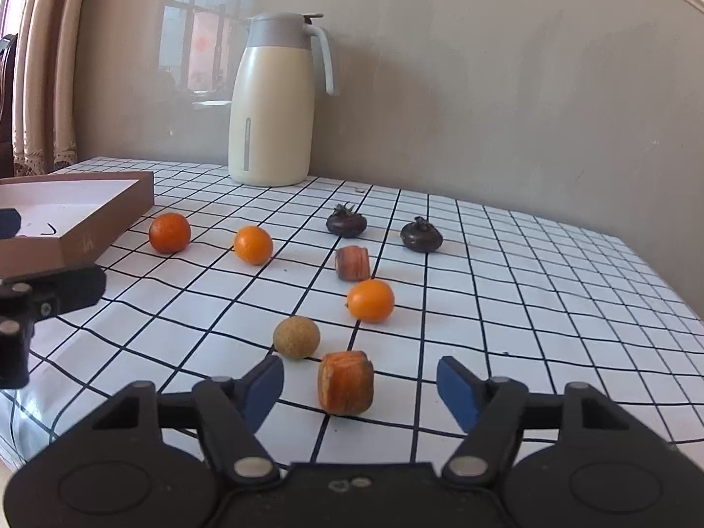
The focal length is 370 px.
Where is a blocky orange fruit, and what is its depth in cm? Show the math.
Location: (345, 388)
Opposite edges: (317, 383), (374, 383)
Span in the image = 374 - 317 = 57 px
True span ≈ 2.8 cm
Depth = focal length * true span / span in the image = 370 * 2.8 / 57 = 18.2 cm
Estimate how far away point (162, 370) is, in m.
0.191
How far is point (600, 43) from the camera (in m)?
0.439
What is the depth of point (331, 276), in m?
0.318
